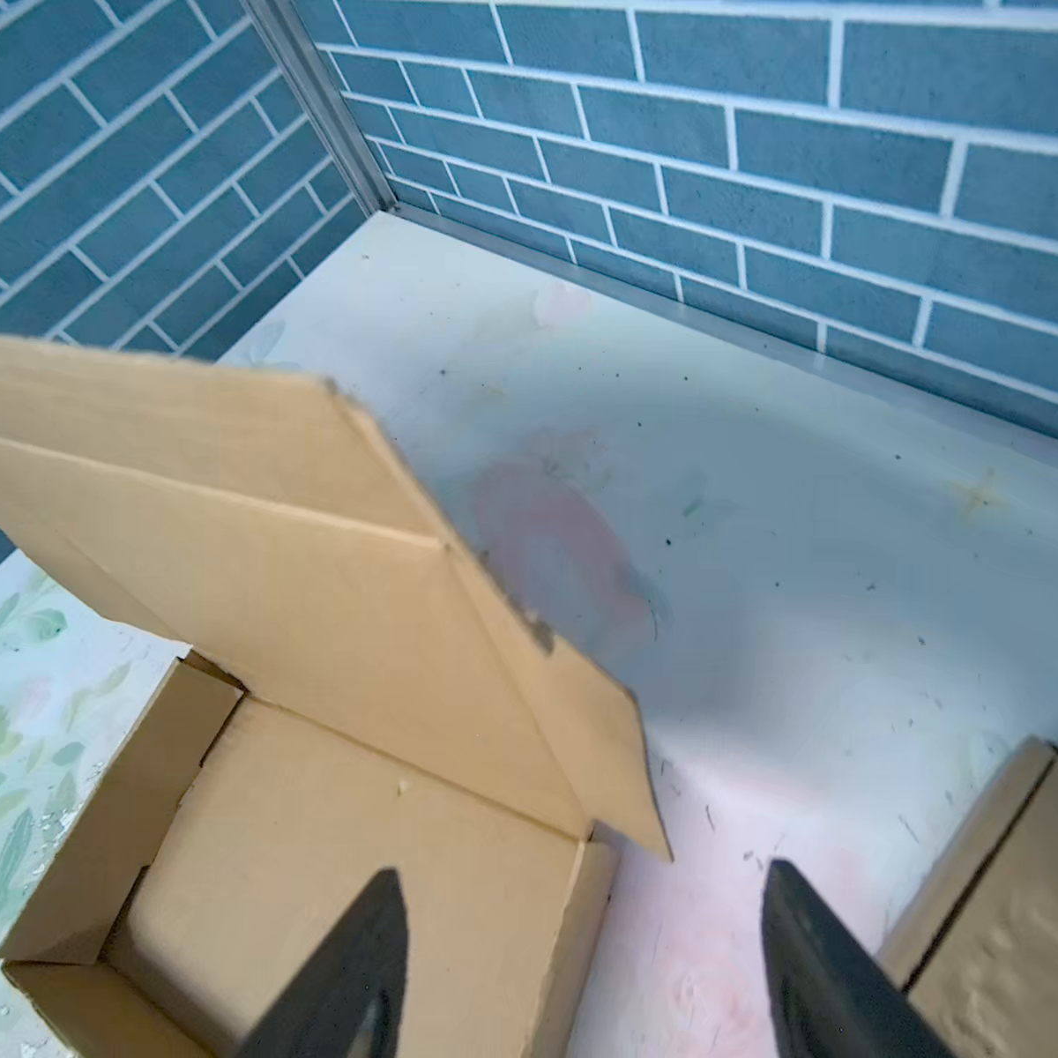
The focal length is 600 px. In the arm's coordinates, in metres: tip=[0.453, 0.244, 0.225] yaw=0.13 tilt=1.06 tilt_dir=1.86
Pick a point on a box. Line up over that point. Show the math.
Box: pixel (297, 740)
Going straight down, the gripper lands at: (698, 940)
Error right in the picture ≈ -0.238 m
Error up in the picture ≈ 0.104 m
Picture right, in the arm's axes = (cos(yaw), sin(yaw)) = (cos(0.13), sin(0.13)) = (0.992, 0.130)
Picture up, in the arm's axes = (-sin(yaw), cos(yaw)) = (-0.130, 0.992)
Move = error right × picture right + error up × picture up = -0.238 × (0.992, 0.130) + 0.104 × (-0.130, 0.992) = (-0.250, 0.072) m
New position = tip + move = (0.453, 0.244) + (-0.250, 0.072) = (0.203, 0.316) m
Length of the move = √((-0.250)² + 0.072²) = 0.260 m
Lined up to begin with (within 0.02 m)? 0.260 ≥ 0.02, so no
